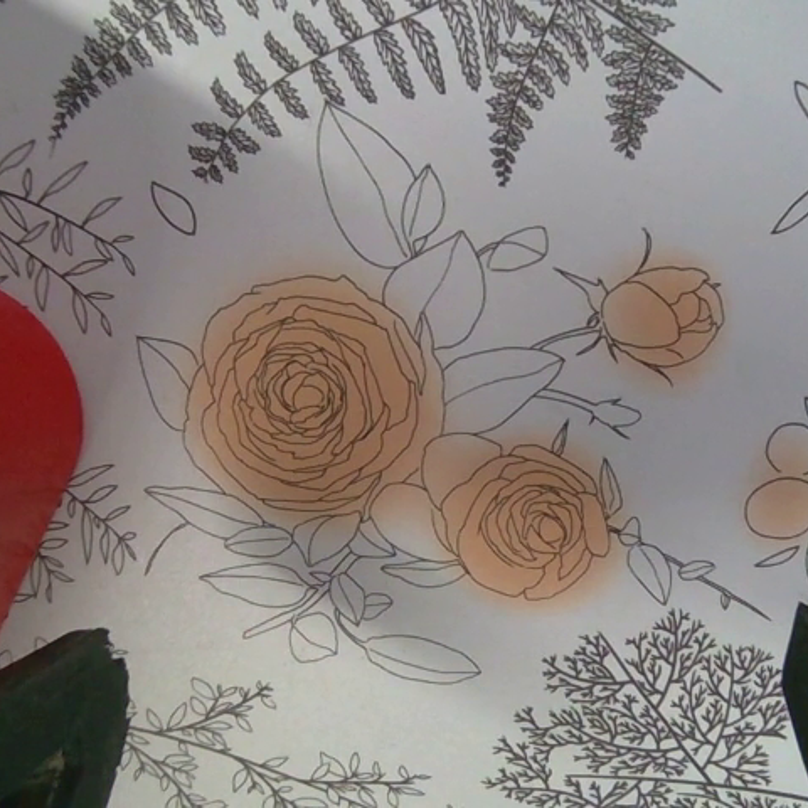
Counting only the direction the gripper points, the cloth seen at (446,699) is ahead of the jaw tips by 0.021 meters.
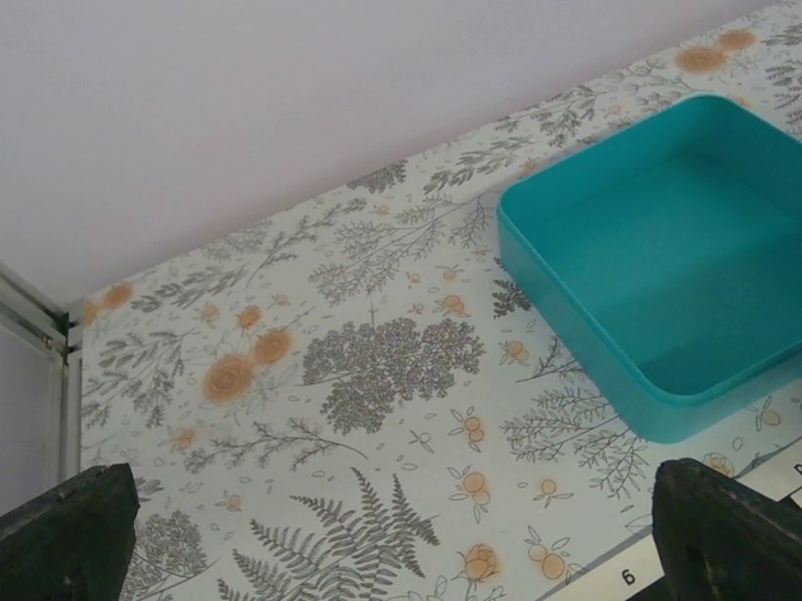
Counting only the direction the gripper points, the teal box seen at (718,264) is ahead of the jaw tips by 0.276 meters.
